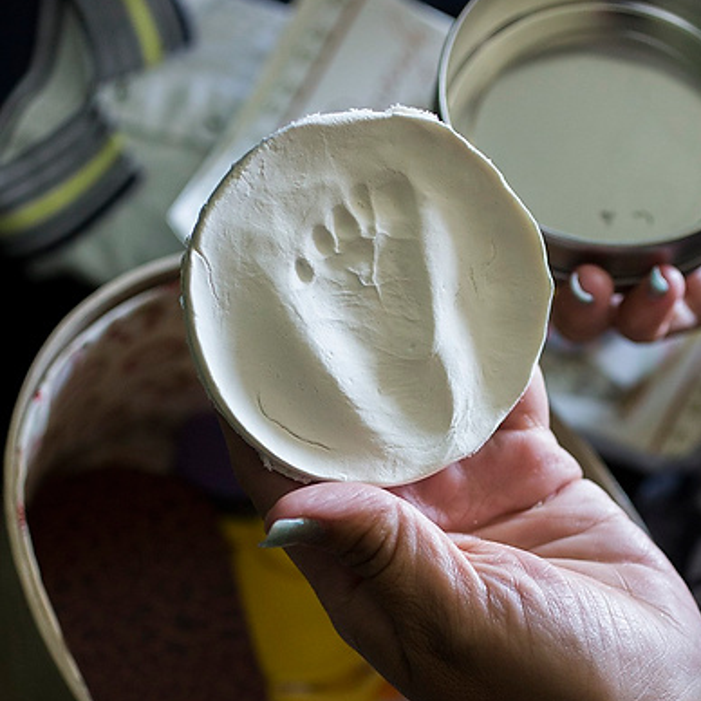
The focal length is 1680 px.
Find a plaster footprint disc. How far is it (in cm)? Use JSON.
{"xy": [364, 299], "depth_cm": 44.7}
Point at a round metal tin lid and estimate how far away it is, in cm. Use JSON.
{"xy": [611, 125], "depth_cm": 52.2}
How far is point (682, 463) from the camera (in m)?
0.722
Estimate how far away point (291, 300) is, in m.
0.437
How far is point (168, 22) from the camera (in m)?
0.699
